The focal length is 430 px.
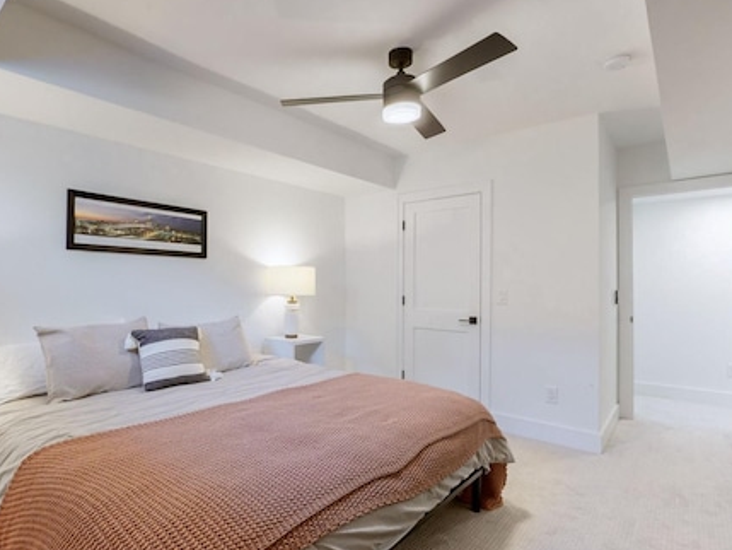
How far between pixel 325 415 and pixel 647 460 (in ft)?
8.27

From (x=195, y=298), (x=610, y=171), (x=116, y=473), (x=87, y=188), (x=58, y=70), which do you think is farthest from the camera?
(x=610, y=171)

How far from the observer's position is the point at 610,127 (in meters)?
3.53

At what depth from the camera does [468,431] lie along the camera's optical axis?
2.05 metres

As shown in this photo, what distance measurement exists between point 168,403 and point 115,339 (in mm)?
626

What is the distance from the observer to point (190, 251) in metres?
3.15

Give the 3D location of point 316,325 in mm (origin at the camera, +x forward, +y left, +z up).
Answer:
(4278, 517, -500)

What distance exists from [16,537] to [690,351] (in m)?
5.75

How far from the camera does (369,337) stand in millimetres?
4469

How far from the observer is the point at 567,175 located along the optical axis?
3407mm

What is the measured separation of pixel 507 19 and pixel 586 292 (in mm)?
2003

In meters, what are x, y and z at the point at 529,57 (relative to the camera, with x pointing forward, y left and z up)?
(2.46, -0.85, 1.16)

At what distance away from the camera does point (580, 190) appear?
3354 mm

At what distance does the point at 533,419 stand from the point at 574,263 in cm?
123

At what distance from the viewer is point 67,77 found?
1.98 meters

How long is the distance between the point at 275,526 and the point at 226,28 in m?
2.12

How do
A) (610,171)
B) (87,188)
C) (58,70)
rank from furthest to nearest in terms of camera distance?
(610,171), (87,188), (58,70)

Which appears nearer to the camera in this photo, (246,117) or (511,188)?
(246,117)

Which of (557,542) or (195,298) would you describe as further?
(195,298)

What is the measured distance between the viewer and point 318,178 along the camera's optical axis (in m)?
3.81

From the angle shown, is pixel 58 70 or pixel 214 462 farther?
pixel 58 70

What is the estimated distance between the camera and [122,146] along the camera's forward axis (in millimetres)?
2746

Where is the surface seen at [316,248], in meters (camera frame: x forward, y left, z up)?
(4.29, 0.52, 0.26)
